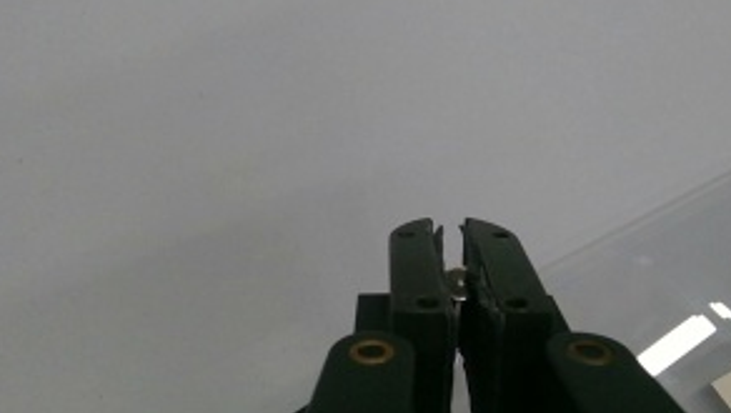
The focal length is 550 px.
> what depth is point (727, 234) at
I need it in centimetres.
It's roughly 16.5 centimetres from the lens.
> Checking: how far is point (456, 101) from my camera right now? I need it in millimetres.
It's roughly 183 millimetres from the lens.
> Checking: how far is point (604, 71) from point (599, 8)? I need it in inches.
That's roughly 1.2 inches.
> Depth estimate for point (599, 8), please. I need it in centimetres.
I'd estimate 20.5 centimetres.
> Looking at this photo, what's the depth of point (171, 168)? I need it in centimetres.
Somewhere near 16.6 centimetres.
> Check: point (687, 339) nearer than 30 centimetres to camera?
yes
